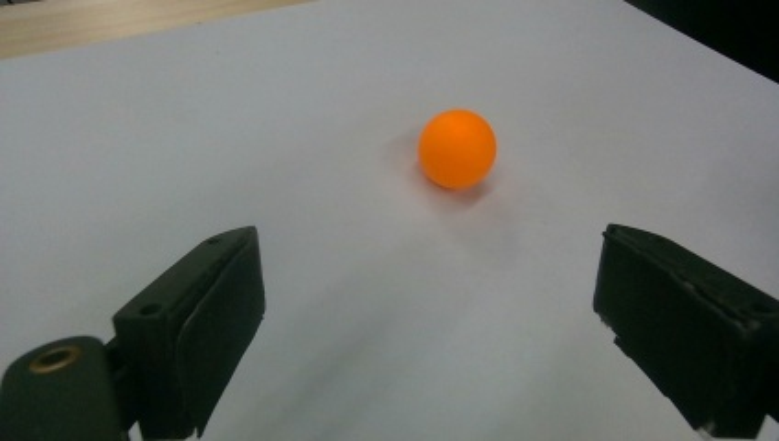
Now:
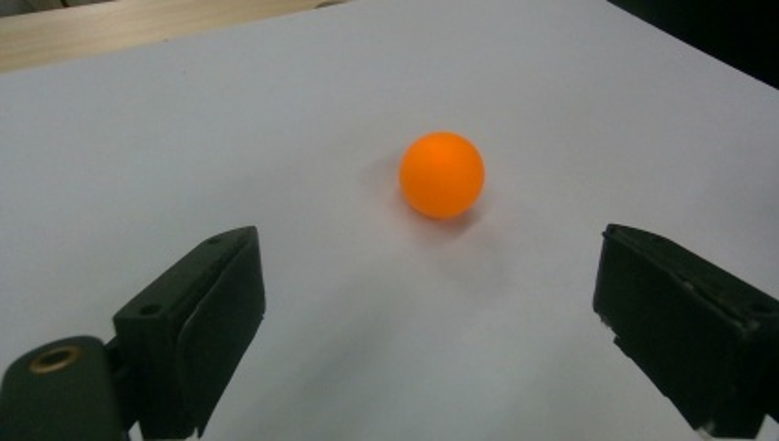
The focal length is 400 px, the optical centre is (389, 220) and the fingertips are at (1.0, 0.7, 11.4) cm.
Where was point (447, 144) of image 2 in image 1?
[463, 120]
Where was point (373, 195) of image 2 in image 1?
[392, 169]
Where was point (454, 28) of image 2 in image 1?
[465, 19]
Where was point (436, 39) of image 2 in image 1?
[447, 29]
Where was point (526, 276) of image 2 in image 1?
[533, 244]
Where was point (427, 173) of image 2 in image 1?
[444, 147]
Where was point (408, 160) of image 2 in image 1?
[427, 136]
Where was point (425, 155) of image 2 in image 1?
[442, 130]
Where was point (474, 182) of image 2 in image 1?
[487, 156]
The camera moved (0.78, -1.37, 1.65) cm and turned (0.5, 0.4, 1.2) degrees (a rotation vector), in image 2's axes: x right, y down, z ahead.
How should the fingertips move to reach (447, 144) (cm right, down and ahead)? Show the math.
Match in image 1: (463, 120)
Lens distortion: small
Without the rotation = (463, 120) rotated by (-0.5, -0.4, -1.2) degrees = (458, 122)
Parallax in y = 122 − 144 = -22 px
Pixels from centre = 122 − 220 = -98 px
Depth = (focal length × move down − pixels from centre × move ahead) / parallax = (400 × (-1.37) − (-98) × 1.65) / (-22) = (-548 − (-161.7)) / (-22) = -386.3 / (-22) = 17.6 cm
Right of the camera = (x − centre x) × depth / focal length = (447 − 389) × 17.6 / 400 = 2.6 cm
Down from the camera = (y − centre y) × depth / focal length = (144 − 220) × 17.6 / 400 = -3.3 cm
From the fingertips = (right, down, depth) − fingertips = (2.6, -3.3, 17.6) − (1.0, 0.7, 11.4) = (1.6, -4.0, 6.2) cm
Between the fingers? no
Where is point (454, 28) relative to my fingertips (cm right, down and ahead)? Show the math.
Match in image 1: (465, 19)
Lens distortion: small
Without the rotation = (465, 19) rotated by (-0.5, -0.4, -1.2) degrees = (458, 22)
Parallax in y = 22 − 28 = -6 px, too small to triangulate
Depth by eye ≈ 31.7 cm
Right of the camera = (x − centre x) × depth / focal length = (454 − 389) × 31.7 / 400 = 5.2 cm
Down from the camera = (y − centre y) × depth / focal length = (28 − 220) × 31.7 / 400 = -15.2 cm
From the fingertips = (right, down, depth) − fingertips = (5.2, -15.2, 31.7) − (1.0, 0.7, 11.4) = (4.2, -15.9, 20.3) cm
Between the fingers? no
